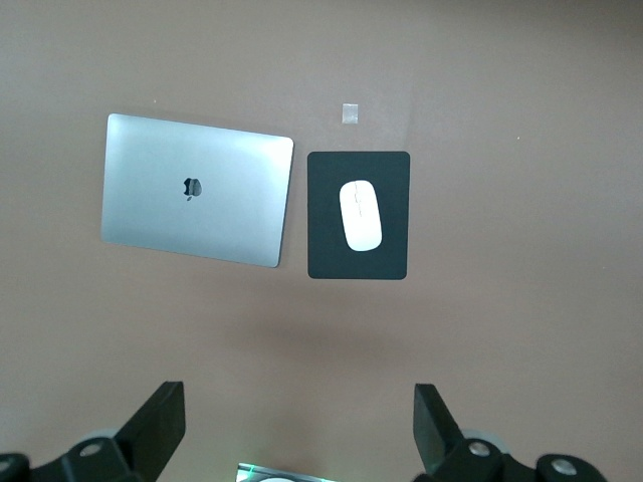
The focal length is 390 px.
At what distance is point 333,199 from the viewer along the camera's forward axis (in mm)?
632

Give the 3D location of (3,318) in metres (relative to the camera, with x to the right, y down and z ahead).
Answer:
(-0.575, 0.132, 0.692)

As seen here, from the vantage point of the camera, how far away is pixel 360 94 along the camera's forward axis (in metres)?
0.607

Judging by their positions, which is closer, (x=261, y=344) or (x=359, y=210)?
(x=359, y=210)

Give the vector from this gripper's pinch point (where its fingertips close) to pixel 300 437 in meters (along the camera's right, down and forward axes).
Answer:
(-0.032, 0.282, 0.531)

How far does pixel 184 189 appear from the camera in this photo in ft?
2.066

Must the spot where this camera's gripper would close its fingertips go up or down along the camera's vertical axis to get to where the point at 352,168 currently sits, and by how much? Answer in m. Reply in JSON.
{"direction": "up", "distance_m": 0.186}

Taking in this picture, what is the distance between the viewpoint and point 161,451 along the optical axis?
5.14 inches

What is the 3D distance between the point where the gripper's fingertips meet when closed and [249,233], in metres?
0.490

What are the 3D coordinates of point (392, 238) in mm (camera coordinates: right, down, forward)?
(110, -11, 637)

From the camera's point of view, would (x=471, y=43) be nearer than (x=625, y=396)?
Yes

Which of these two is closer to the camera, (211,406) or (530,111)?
(530,111)

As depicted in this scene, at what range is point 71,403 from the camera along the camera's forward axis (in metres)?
0.709

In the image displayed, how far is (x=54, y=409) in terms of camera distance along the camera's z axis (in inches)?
28.04

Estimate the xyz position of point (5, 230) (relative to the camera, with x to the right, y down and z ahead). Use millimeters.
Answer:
(-553, -26, 668)

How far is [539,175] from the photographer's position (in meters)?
0.611

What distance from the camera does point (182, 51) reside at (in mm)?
611

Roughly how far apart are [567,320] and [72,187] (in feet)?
2.811

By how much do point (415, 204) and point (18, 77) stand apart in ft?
2.223

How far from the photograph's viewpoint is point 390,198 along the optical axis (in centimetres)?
62.8

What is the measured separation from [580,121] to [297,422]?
68.0 cm

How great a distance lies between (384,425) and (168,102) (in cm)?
65.6

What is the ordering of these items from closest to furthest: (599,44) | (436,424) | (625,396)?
(436,424) → (599,44) → (625,396)

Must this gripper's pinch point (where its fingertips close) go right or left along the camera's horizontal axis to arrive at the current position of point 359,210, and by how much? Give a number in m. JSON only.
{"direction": "right", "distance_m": 0.065}

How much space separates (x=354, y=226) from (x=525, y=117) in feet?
1.033

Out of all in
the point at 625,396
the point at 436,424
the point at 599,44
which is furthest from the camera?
the point at 625,396

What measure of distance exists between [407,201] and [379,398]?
13.51 inches
